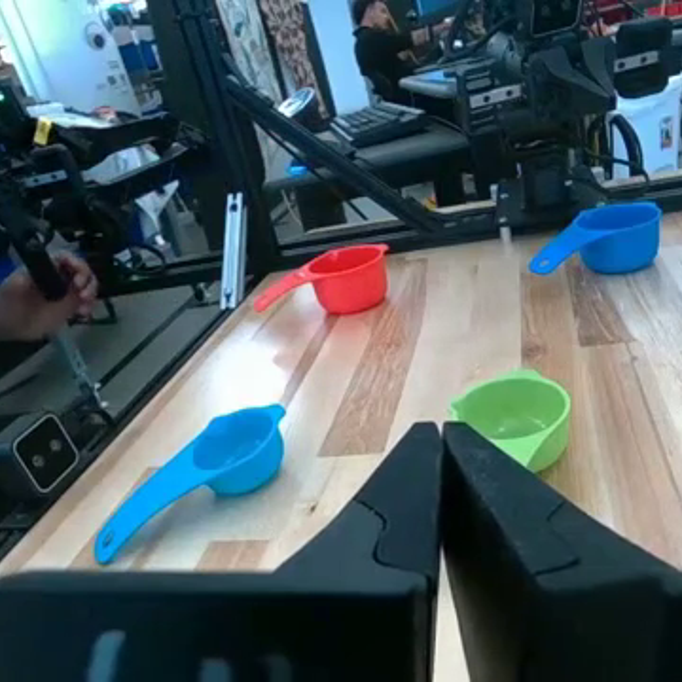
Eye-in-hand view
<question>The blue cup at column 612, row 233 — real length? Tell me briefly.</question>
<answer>Looks like 3.8 in.</answer>
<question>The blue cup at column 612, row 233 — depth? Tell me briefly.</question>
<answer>Somewhere near 21.5 in.</answer>
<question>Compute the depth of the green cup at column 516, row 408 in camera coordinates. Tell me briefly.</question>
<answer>Estimated at 15.0 in.</answer>
